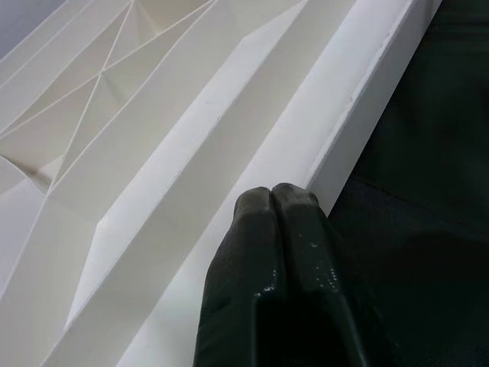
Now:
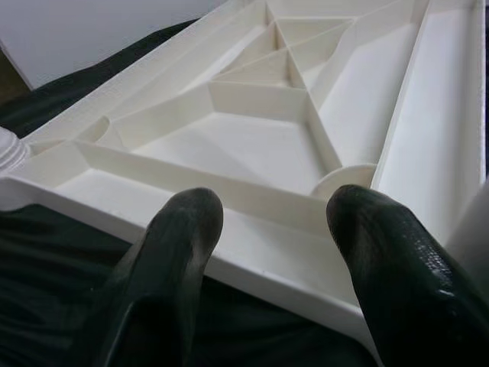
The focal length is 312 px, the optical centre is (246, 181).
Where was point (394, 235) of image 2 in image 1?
on the gripper
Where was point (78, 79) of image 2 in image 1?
out of view
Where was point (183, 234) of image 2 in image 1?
on the gripper
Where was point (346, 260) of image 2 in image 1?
on the gripper
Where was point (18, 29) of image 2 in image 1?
out of view
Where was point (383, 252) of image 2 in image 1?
on the gripper
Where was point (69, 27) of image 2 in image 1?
out of view
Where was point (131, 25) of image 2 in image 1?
out of view
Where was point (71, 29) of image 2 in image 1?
out of view
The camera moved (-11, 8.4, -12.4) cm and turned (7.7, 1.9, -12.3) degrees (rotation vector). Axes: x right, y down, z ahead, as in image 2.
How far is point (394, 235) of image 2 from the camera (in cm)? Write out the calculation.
In image 1: it moves with the camera, so can't triangulate
Depth ≈ 6.6 cm
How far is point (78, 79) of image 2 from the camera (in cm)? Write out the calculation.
In image 1: out of view, so can't triangulate
Depth ≈ 37.7 cm
